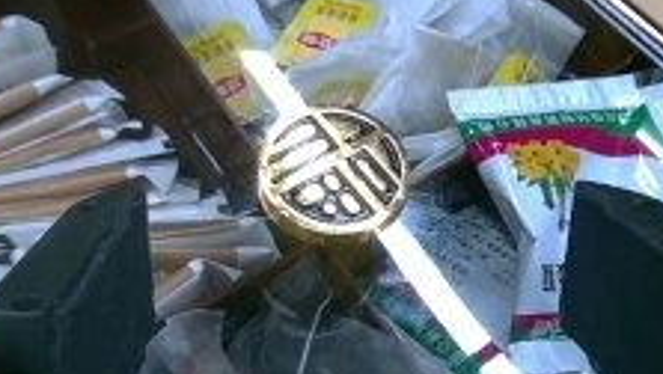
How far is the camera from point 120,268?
0.084 m

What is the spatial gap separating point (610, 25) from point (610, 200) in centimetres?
13.9

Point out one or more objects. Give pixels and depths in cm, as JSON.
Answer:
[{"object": "flower-printed sachet", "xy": [566, 158], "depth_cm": 17.8}, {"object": "gold round knob", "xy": [334, 173], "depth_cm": 13.6}]

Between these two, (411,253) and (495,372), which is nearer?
(495,372)

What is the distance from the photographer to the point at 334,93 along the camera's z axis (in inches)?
7.49

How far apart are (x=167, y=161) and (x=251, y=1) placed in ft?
0.210

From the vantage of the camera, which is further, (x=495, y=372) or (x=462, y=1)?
(x=462, y=1)

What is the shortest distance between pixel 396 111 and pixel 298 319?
0.076m

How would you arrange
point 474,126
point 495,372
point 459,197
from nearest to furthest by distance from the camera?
1. point 495,372
2. point 474,126
3. point 459,197

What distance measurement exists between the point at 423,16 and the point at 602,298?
13.8 cm

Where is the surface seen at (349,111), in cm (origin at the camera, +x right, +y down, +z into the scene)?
(0.4, -1.7, 14.3)

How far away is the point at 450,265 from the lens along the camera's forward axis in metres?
0.191

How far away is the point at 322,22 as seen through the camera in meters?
0.212

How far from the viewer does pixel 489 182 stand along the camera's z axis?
0.579 feet

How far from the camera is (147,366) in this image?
0.461 ft

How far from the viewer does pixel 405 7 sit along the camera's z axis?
0.683ft

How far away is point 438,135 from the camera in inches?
7.31

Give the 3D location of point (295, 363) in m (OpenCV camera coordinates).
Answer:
(-0.008, 0.039, 0.143)
